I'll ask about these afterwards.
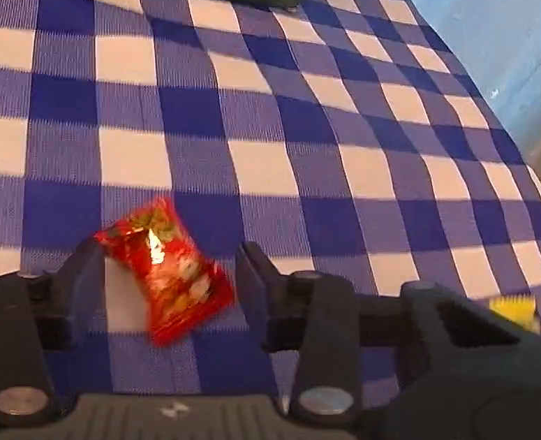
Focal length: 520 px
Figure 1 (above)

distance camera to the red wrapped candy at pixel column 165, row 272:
0.16 meters
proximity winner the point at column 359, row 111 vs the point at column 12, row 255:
the point at column 12, row 255
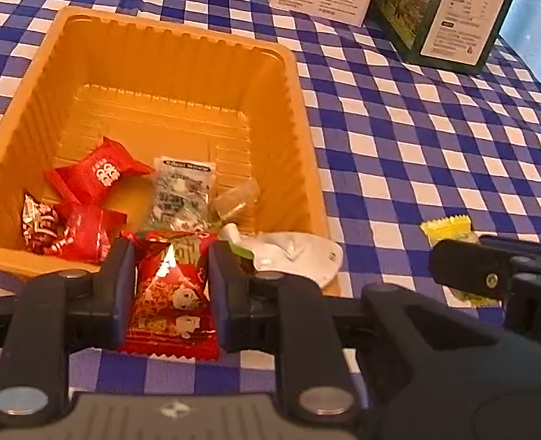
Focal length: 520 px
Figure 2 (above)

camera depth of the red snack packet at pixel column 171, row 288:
0.14 meters
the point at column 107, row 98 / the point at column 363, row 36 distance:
0.38 meters
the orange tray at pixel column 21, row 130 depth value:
0.31 meters
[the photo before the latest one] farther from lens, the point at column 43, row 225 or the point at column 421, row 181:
the point at column 421, row 181
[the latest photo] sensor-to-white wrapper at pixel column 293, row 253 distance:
0.31 meters
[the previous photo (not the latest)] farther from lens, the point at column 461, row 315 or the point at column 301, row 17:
the point at column 301, row 17
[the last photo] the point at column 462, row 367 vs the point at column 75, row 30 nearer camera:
the point at column 462, row 367
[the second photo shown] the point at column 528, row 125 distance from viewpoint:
0.62 meters
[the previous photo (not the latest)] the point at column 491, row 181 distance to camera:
0.30 meters
